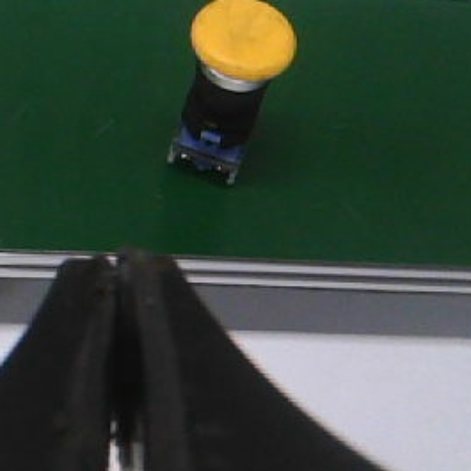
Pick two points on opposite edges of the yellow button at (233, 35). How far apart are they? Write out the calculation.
Physical size ~ 3.7 cm
Edges: (192, 25), (295, 51)
Size in the image = sqrt((295 - 192)**2 + (51 - 25)**2) = 106 px
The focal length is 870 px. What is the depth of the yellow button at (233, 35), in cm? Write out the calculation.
Depth = focal length * physical size / size in the image = 870 * 3.7 / 106 = 30.4 cm
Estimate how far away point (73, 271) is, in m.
0.111
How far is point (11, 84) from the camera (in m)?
0.383
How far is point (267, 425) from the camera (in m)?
0.075
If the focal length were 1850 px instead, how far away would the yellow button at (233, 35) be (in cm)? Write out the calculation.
Depth = focal length * physical size / size in the image = 1850 * 3.7 / 106 = 64.6 cm
